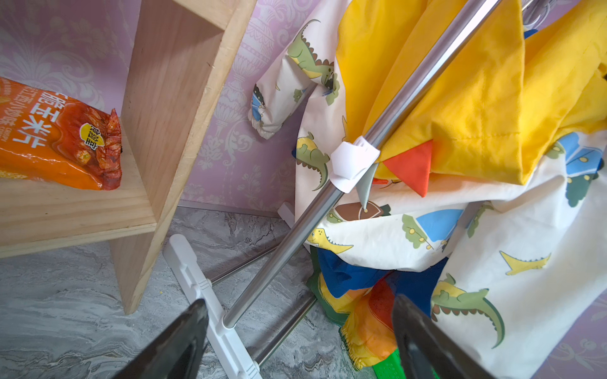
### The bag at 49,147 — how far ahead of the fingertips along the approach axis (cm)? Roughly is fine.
12 cm

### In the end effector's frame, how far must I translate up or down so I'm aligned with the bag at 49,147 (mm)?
up 32 mm

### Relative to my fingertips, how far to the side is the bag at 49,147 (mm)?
left 222 mm

